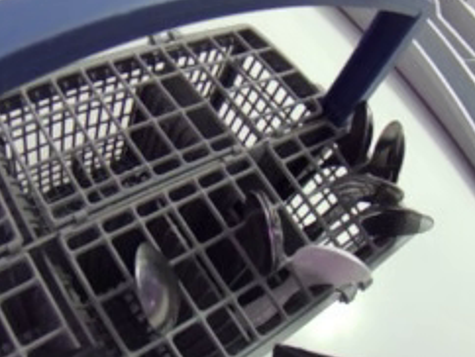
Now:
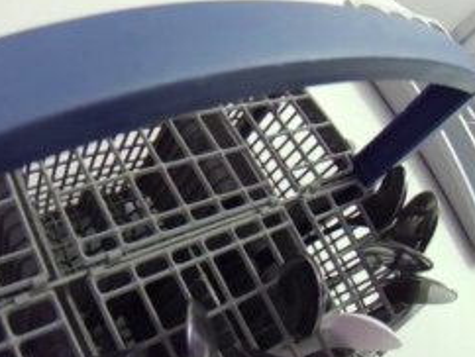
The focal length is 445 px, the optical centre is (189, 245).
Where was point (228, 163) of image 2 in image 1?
[189, 120]
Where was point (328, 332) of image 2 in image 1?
[301, 269]
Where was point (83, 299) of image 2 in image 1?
[57, 257]
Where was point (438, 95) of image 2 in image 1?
[388, 22]
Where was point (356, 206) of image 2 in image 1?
[328, 147]
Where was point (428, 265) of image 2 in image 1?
[402, 195]
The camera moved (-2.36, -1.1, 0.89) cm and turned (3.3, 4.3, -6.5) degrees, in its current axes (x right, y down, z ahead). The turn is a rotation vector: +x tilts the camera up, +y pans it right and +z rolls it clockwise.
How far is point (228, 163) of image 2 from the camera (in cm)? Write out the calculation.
In image 1: (189, 120)
Lens distortion: small
Without the rotation = (189, 120) rotated by (-3.3, -4.3, 6.5) degrees = (168, 146)
Shift in x = 168 − 228 = -60 px
Pixels from centre = 168 − 189 = -21 px
Depth = (focal length × move right − pixels from centre × move ahead) / shift = (445 × (-2.36) − (-21) × 0.89) / (-60) = (-1050.2 − (-18.69)) / (-60) = -1031.51 / (-60) = 17.2 cm
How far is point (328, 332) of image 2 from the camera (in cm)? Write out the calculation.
In image 1: (301, 269)
Lens distortion: too large to triangulate
Estimated depth ≈ 15.8 cm
